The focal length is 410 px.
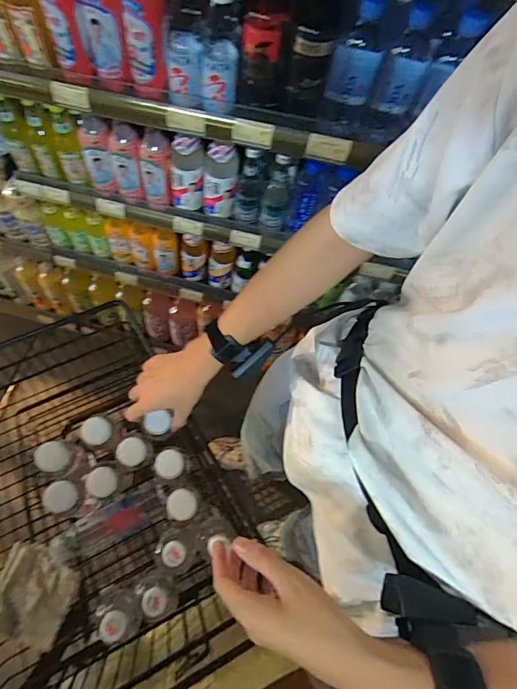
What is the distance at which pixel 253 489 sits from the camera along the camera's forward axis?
1414 mm

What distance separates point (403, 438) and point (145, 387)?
34.3cm

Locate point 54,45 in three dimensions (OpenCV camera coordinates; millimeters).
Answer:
(-329, -483, 592)

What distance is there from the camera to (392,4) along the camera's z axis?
1.632 ft

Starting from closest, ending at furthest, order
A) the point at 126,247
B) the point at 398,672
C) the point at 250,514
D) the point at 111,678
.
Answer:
the point at 398,672 < the point at 111,678 < the point at 126,247 < the point at 250,514

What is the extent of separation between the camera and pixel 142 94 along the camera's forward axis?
2.091ft

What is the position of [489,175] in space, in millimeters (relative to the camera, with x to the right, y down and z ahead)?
(138, -104, 259)

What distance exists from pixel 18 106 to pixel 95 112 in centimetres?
20.8

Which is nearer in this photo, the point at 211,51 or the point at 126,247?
the point at 211,51

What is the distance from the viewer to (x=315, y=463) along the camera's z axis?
0.483 m

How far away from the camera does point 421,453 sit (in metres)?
0.360

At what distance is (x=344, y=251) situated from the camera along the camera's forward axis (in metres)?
0.433

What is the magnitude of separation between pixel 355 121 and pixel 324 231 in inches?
13.11

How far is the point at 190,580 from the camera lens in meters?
0.706

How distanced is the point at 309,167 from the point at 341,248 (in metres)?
0.366

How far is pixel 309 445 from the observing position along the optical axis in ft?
1.613

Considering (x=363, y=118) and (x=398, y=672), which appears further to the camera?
(x=363, y=118)

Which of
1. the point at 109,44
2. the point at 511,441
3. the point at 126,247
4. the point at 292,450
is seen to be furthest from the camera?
the point at 126,247

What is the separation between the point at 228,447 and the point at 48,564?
2.573 ft

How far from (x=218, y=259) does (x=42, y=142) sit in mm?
467

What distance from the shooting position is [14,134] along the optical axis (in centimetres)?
78.6

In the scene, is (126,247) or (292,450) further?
(126,247)

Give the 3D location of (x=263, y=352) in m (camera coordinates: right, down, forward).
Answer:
(0.003, 0.009, 0.541)
